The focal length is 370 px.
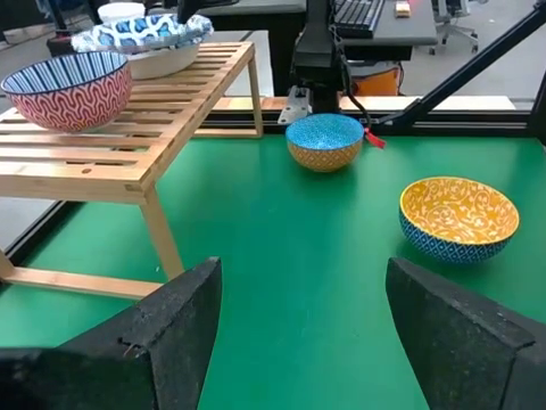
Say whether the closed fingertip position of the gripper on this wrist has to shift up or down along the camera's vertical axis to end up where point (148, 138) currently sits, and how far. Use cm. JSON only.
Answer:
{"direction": "up", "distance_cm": 8.4}

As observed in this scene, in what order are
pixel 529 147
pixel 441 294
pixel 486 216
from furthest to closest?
pixel 529 147 → pixel 486 216 → pixel 441 294

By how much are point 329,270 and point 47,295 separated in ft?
1.083

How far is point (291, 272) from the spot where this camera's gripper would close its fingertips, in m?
0.318

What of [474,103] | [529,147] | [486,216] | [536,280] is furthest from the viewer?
[474,103]

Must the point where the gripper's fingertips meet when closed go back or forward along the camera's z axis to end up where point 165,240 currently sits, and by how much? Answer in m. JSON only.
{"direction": "forward", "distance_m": 0.240}

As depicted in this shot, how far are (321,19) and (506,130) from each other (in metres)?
0.358

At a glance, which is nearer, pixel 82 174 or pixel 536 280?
pixel 82 174

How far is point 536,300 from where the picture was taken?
36.7 centimetres

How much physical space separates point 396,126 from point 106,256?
19.98 inches

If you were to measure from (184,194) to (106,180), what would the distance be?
260mm

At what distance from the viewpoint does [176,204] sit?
546 mm

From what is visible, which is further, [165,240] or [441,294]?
[165,240]

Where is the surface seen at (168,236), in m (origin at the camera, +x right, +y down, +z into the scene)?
(-0.100, 0.030, 0.353)

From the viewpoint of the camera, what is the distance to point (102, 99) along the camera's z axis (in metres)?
0.343

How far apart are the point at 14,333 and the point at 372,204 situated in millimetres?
452

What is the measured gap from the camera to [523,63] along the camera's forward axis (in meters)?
2.874

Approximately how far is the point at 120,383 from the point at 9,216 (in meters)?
2.403

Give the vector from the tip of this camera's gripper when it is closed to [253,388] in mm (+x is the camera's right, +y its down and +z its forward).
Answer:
(-27, 142, 212)

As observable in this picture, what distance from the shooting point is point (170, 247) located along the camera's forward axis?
0.358 metres

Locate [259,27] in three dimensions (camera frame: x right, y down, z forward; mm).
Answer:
(-34, -455, 949)

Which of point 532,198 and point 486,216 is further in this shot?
point 532,198

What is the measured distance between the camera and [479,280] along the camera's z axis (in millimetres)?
391

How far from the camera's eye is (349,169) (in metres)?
0.578

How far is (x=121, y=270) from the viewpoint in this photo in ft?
1.474

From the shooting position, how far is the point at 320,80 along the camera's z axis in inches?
24.46

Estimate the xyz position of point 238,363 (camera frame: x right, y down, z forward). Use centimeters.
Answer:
(-3.2, 14.8, 34.1)
